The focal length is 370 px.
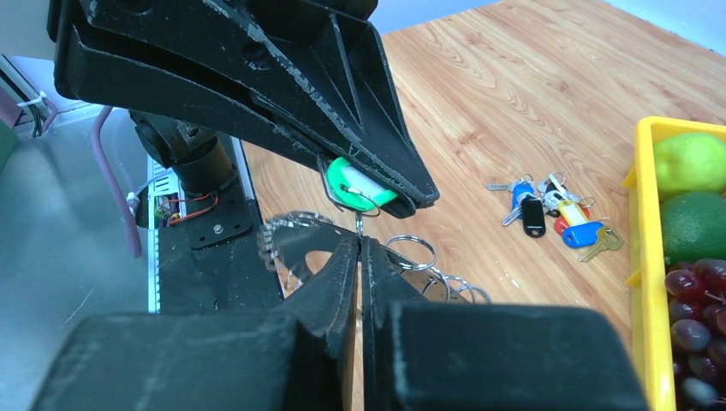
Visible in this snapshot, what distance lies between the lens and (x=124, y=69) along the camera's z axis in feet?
0.35

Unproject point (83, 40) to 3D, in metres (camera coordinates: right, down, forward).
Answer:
(-0.075, -0.044, 0.099)

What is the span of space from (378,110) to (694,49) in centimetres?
68.0

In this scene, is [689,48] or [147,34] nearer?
[147,34]

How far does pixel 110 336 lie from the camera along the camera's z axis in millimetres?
33

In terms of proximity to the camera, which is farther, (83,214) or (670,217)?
(83,214)

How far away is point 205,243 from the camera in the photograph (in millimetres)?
405

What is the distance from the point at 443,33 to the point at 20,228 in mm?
700

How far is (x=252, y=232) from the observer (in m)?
0.42

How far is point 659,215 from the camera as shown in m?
0.31

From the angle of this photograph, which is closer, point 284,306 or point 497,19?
point 284,306

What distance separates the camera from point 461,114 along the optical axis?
516 mm

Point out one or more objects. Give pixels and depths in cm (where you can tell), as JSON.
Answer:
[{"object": "green tag", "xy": [337, 177], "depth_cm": 13.2}, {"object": "keys", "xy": [273, 241]}]

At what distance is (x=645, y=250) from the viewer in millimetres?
293

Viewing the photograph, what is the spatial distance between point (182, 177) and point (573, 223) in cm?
43.0

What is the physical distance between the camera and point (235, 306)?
36.1 cm

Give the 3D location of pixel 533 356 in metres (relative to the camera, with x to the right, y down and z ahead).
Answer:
(0.015, 0.013, 0.031)

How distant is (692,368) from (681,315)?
0.111ft
